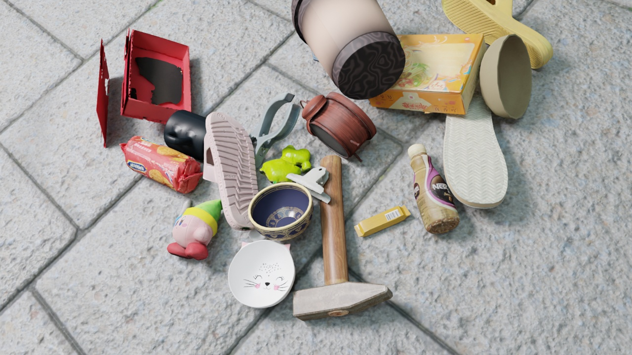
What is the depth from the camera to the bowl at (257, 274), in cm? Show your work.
Opposite edges: (261, 239), (261, 308)
True span across the line of sight ≈ 11.7 cm
Apparent span = 308 − 239 = 69 px
Focal length ≈ 450 px
Distance from the camera = focal length × true span / apparent span = 450 × 11.7 / 69 = 76.3 cm
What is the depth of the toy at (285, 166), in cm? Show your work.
Opposite edges: (268, 179), (308, 150)
True span across the line of sight ≈ 9.6 cm
Apparent span = √((308 − 268)² + (179 − 150)²) = 49 px
Distance from the camera = focal length × true span / apparent span = 450 × 9.6 / 49 = 88.2 cm
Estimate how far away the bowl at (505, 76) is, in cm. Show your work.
Opposite edges: (507, 35), (507, 118)
True span across the line of sight ≈ 15.4 cm
Apparent span = 118 − 35 = 83 px
Distance from the camera = focal length × true span / apparent span = 450 × 15.4 / 83 = 83.5 cm
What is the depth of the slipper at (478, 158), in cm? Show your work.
Opposite edges: (472, 99), (502, 201)
True span across the line of sight ≈ 19.3 cm
Apparent span = √((502 − 472)² + (201 − 99)²) = 106 px
Distance from the camera = focal length × true span / apparent span = 450 × 19.3 / 106 = 81.9 cm
